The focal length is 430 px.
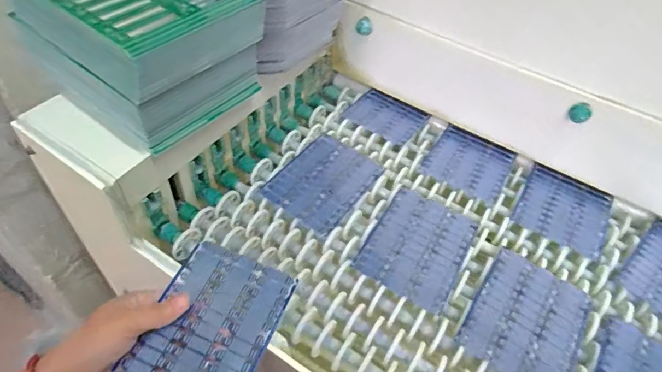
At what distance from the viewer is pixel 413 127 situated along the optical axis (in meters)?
0.663

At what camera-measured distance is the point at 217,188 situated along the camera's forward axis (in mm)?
579

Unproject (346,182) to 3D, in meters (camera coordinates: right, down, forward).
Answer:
(0.020, -0.005, 0.566)

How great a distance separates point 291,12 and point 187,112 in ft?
0.556

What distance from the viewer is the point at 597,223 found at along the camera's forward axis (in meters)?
0.563

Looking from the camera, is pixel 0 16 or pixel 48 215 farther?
pixel 48 215

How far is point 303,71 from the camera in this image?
2.112ft

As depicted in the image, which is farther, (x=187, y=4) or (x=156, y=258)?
(x=156, y=258)

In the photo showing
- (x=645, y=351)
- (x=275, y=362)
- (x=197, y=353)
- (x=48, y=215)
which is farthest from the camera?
(x=48, y=215)

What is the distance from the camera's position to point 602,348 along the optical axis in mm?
450

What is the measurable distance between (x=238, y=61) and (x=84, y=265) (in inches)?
32.57

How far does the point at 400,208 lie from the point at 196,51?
30.2cm

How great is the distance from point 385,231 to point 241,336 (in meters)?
0.218

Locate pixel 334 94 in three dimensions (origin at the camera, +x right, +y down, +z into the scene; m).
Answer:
(0.006, -0.160, 0.753)

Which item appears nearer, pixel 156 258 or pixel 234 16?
pixel 234 16

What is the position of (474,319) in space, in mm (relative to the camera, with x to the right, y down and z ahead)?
(150, 140, 456)

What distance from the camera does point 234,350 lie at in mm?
370

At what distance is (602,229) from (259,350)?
460 mm

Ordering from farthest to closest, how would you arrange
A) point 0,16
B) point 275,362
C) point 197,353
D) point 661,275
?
1. point 275,362
2. point 0,16
3. point 661,275
4. point 197,353

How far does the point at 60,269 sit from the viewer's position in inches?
39.45

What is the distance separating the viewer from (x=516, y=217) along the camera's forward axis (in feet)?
1.829

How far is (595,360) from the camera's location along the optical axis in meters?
0.445

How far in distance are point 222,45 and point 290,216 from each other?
0.213 m
